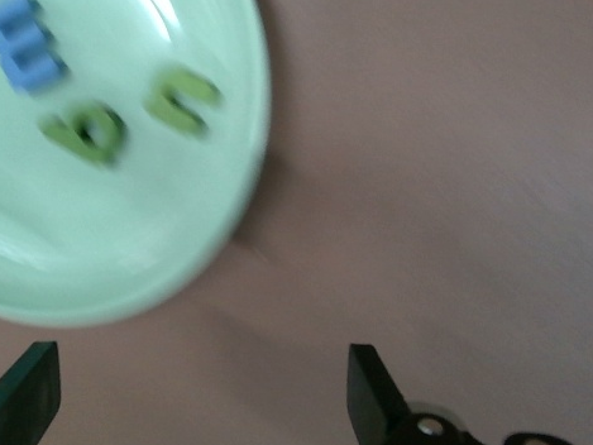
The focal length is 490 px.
Using clock directions with 12 straight ahead, is the green p-shaped letter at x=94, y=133 nearer 9 o'clock or 3 o'clock for someone behind the camera facing the same way? 9 o'clock
Suppose a check flags an error unless the green p-shaped letter sits left of the gripper from the camera's view. Would the check pass? yes
